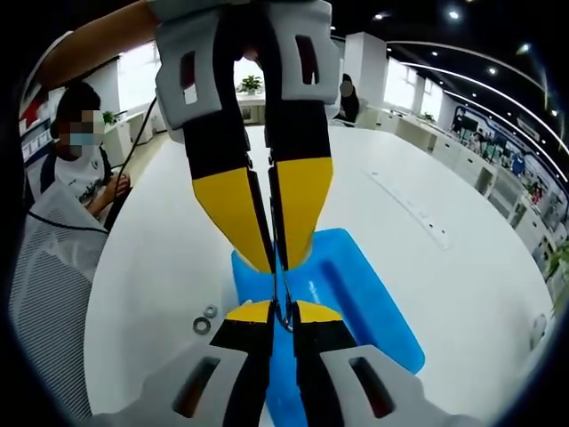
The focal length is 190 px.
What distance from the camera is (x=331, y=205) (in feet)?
1.044

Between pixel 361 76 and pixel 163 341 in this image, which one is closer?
pixel 163 341

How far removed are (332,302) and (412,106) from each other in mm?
6133

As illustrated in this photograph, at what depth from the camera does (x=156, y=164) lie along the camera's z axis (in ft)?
1.434

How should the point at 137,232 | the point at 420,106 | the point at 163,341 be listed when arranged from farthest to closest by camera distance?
the point at 420,106
the point at 137,232
the point at 163,341

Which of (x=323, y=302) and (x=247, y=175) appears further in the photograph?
(x=323, y=302)

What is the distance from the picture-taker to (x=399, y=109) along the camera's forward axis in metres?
3.833

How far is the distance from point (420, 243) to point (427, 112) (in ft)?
19.754

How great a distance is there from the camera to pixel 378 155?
0.554 metres

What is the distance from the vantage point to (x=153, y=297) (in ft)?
0.544

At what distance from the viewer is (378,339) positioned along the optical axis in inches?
5.42

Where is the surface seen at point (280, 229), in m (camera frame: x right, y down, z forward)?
(-0.002, 0.004, 0.074)

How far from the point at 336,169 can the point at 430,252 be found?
0.283 m

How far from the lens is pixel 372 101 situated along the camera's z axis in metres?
3.570

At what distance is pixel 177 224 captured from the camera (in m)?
0.261

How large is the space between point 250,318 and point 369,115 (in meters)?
4.308

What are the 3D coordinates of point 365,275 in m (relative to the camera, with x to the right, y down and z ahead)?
(0.075, 0.055, 0.162)

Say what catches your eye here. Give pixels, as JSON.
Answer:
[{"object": "thin tweezers", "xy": [273, 241]}]
